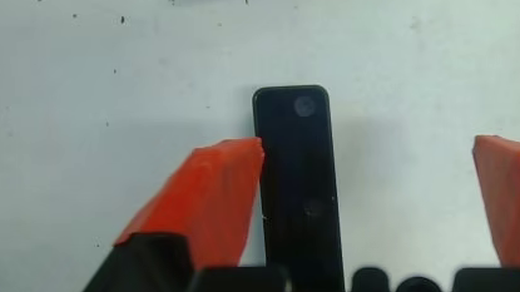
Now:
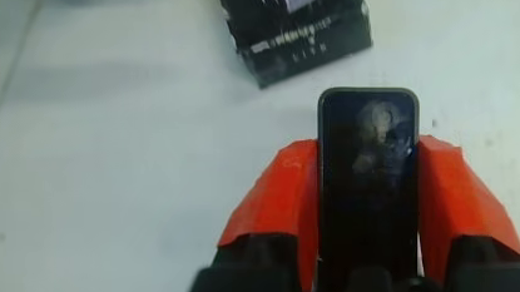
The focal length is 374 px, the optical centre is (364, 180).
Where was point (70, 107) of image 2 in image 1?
out of view
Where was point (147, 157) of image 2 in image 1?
out of view
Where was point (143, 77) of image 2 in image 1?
out of view
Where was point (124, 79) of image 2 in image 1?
out of view
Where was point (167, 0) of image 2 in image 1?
out of view
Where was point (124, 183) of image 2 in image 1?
out of view
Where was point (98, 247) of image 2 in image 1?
out of view
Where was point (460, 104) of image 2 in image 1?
out of view
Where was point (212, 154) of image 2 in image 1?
out of view
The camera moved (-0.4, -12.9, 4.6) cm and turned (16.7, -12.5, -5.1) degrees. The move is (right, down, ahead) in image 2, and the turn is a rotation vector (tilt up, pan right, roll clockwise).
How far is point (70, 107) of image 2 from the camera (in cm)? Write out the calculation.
Same point in image 1: out of view, so can't triangulate
Depth ~ 17.9 cm
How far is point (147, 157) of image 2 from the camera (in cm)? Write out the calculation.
Same point in image 1: out of view, so can't triangulate
Depth ~ 16.6 cm
